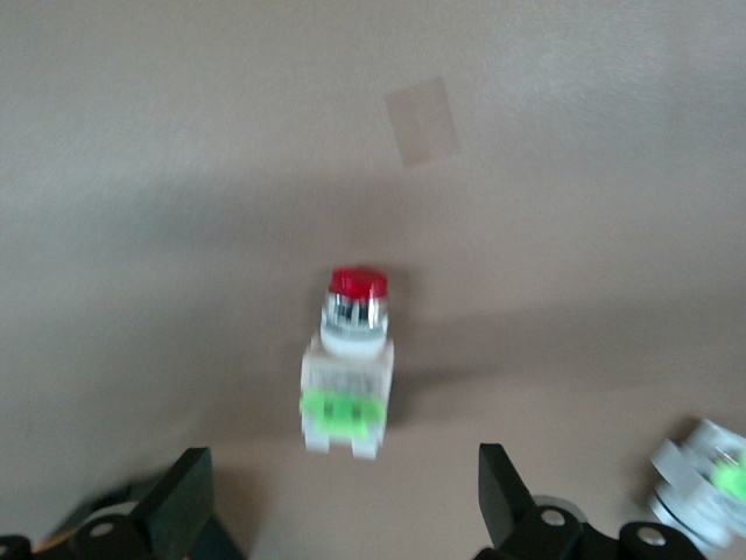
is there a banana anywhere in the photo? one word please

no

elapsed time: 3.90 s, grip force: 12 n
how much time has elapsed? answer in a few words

3.90 s

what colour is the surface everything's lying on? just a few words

a greyish beige

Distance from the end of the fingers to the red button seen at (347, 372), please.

approx. 3.8 cm

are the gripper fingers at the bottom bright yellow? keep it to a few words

no, they're black

